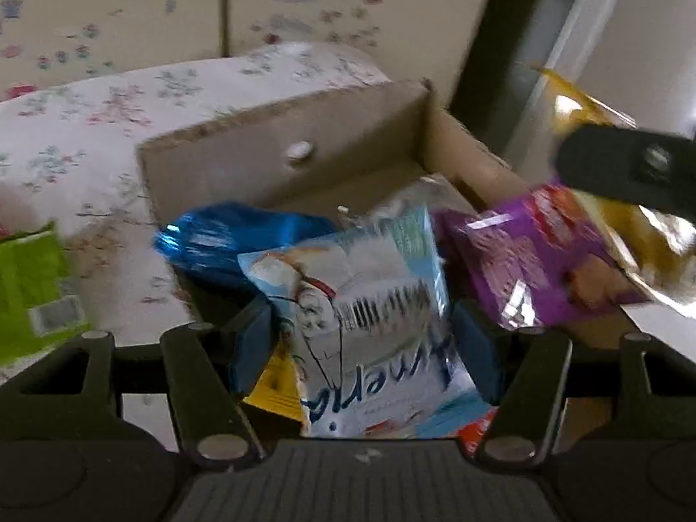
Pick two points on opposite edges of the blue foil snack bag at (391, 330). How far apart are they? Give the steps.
Actual span ≈ 4.7 cm
Endpoints: (293, 361), (446, 313)
Span in pixels = sqrt((446 - 293)^2 + (361 - 313)^2) = 160 px
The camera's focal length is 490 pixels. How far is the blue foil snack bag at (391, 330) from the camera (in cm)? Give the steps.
Depth = focal length * actual span / span in pixels = 490 * 4.7 / 160 = 14.4 cm
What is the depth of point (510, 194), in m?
0.286
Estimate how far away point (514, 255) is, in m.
0.245
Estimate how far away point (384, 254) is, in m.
0.144
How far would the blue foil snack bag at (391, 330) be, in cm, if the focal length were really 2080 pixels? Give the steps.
Depth = focal length * actual span / span in pixels = 2080 * 4.7 / 160 = 61.1 cm
